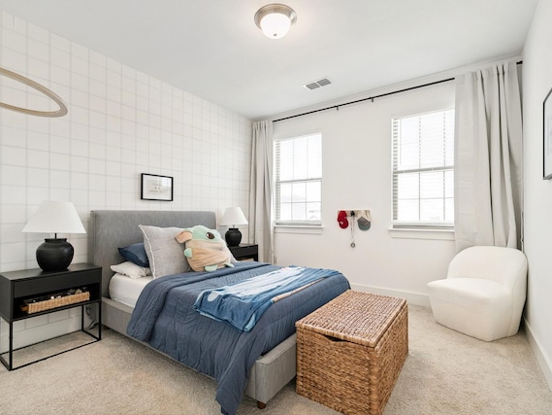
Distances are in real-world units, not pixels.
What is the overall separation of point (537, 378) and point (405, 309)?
89 centimetres

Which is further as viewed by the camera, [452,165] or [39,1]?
[452,165]

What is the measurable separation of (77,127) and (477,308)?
3.95 metres

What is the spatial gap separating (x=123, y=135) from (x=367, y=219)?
3.07 m

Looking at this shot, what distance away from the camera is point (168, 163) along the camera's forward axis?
3702 mm

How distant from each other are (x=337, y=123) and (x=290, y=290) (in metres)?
2.84

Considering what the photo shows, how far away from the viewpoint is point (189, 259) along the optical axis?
9.25ft

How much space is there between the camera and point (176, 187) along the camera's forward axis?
3795 mm

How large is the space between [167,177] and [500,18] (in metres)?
3.58

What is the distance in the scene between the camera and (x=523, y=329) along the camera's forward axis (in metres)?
2.82

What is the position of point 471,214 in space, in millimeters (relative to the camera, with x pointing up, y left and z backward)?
(-71, -2068, -3227)

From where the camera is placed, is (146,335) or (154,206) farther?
(154,206)

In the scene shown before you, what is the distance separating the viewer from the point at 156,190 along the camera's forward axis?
3531 millimetres

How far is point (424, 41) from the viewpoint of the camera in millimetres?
2833

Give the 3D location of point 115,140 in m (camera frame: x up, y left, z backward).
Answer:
(0.71, 1.69, -3.15)

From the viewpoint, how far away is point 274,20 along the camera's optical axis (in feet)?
7.73

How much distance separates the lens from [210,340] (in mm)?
1851

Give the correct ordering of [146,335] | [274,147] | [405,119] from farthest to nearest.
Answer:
1. [274,147]
2. [405,119]
3. [146,335]

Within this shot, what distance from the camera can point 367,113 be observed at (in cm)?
401

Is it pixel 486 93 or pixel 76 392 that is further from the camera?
pixel 486 93

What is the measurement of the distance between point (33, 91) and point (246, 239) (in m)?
3.25

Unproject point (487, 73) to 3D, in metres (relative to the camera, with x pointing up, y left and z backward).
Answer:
(1.40, -2.21, -3.20)

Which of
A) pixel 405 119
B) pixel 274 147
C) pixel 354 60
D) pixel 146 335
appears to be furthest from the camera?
pixel 274 147
